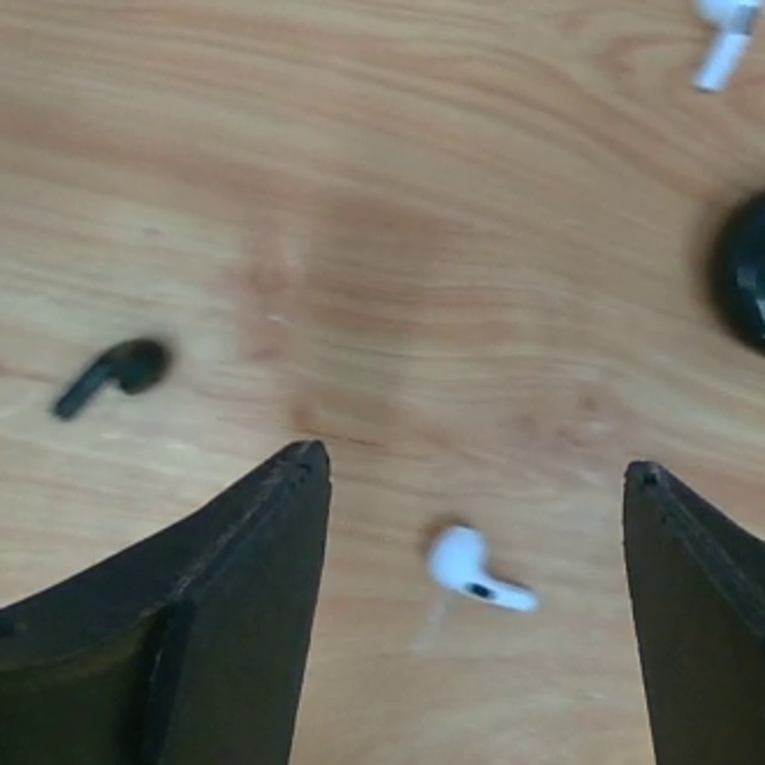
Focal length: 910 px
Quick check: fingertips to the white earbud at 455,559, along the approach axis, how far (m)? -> Only counting the approach direction, the white earbud at 455,559 is forward of the fingertip plane by 0.031 m.
